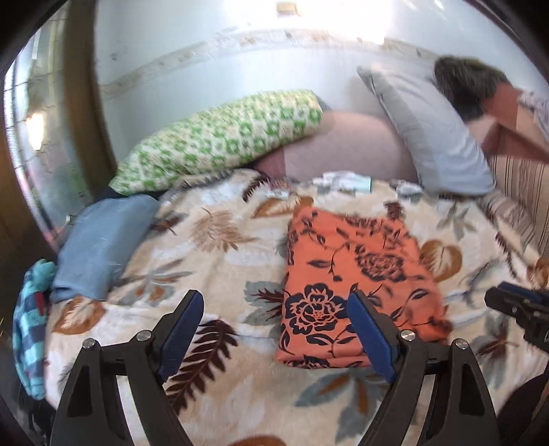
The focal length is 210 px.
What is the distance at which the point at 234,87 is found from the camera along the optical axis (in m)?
0.732

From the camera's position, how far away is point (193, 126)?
534mm

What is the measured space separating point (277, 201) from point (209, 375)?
0.427 m

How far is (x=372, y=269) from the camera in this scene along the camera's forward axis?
10.67 inches

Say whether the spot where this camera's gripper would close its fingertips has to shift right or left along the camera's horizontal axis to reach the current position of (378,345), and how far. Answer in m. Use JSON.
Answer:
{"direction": "right", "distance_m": 0.043}

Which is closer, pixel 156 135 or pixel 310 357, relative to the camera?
pixel 310 357

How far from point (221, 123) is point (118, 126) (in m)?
0.826

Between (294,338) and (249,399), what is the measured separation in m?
0.094

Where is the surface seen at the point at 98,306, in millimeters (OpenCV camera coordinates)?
(-323, 129, 272)

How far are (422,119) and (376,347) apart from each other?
0.689 m

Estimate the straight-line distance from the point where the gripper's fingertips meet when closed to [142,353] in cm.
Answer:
8.7

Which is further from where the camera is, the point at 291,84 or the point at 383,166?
the point at 291,84

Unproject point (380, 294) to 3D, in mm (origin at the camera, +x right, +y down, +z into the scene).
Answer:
(136, 74, 240)

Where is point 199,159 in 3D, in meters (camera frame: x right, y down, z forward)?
(-0.205, -0.211, 0.524)

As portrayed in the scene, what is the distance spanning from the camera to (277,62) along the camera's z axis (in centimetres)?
65.2

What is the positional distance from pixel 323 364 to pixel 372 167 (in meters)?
0.582

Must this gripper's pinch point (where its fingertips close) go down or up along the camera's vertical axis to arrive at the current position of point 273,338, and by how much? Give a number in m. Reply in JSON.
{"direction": "down", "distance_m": 0.097}

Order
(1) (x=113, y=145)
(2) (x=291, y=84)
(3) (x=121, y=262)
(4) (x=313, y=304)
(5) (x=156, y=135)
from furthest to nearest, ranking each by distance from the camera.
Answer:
(1) (x=113, y=145) > (2) (x=291, y=84) > (5) (x=156, y=135) > (3) (x=121, y=262) > (4) (x=313, y=304)

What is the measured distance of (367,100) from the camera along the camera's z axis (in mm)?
706

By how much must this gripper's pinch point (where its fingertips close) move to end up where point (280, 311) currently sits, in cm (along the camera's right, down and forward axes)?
(0.9, 7.2, 15.8)

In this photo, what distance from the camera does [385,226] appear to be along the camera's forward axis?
34.7 centimetres

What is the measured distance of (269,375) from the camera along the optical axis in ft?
0.692

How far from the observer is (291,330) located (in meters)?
0.217

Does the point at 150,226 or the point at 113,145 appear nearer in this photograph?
the point at 150,226

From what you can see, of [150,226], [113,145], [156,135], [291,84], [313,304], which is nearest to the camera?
[313,304]

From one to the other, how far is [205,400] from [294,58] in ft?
3.417

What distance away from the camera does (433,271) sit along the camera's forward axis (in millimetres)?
319
